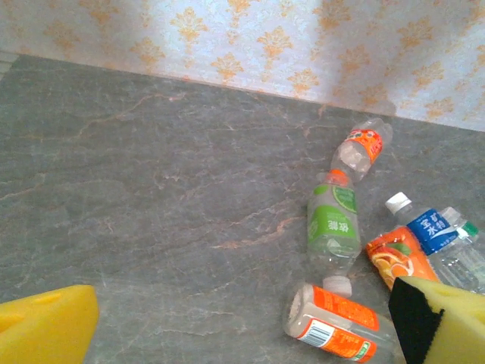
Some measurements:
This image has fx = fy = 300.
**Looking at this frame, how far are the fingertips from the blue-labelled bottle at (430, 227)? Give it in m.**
0.388 metres

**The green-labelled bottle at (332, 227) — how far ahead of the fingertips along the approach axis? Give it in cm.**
23.7 centimetres

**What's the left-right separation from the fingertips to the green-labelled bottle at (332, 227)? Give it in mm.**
right 110 millimetres

